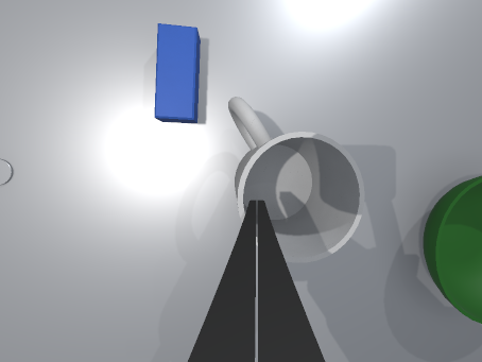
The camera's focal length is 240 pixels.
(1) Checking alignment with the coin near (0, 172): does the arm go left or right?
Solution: Left
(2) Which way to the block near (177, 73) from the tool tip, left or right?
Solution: Left
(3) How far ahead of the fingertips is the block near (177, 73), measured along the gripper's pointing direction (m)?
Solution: Approximately 0.074 m
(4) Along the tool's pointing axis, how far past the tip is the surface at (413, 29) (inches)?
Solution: Approximately 5.4 in
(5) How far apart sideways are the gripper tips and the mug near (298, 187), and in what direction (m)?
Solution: Right: 0.037 m
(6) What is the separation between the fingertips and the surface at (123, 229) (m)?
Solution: Approximately 0.134 m
